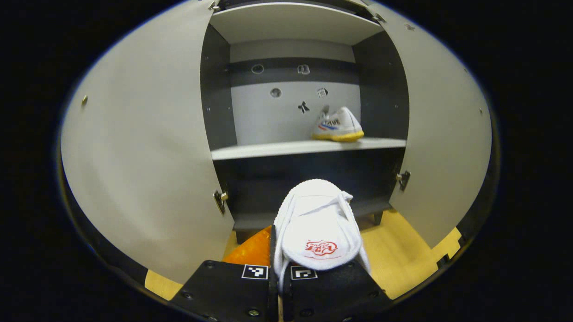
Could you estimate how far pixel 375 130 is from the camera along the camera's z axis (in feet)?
1.349

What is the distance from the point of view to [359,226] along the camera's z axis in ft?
1.298

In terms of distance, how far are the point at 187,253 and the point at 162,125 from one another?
0.181 metres

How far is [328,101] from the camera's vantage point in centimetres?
46.8

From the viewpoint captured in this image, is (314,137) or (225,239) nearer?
(225,239)

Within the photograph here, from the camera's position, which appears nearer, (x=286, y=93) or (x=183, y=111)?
(x=183, y=111)

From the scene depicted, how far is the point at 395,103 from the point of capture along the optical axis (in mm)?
286

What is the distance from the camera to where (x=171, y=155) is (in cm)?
13.8

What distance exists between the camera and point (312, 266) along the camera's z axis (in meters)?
0.069

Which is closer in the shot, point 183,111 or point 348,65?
point 183,111

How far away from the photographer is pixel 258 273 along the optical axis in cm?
6.0

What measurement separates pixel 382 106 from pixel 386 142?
17.8 cm

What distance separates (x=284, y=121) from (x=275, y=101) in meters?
0.083

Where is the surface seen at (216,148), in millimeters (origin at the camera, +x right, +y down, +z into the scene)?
(-152, -30, 296)

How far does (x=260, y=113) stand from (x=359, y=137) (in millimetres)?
346

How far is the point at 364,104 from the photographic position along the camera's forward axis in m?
0.448

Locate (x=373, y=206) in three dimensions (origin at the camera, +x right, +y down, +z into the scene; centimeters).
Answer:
(22.9, 13.4, 32.1)
